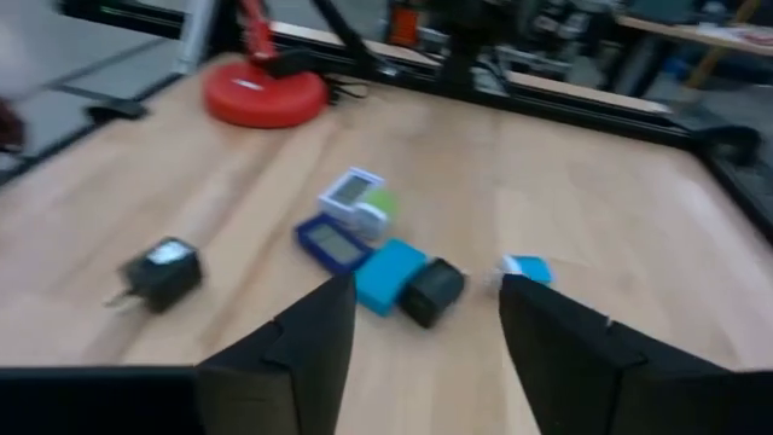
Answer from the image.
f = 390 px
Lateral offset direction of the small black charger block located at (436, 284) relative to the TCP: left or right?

right

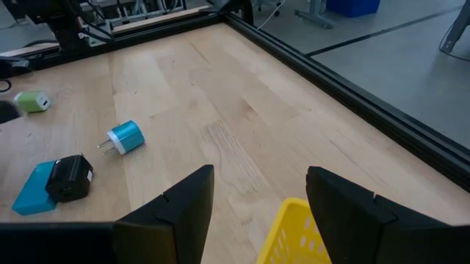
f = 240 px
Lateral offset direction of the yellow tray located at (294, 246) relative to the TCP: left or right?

right

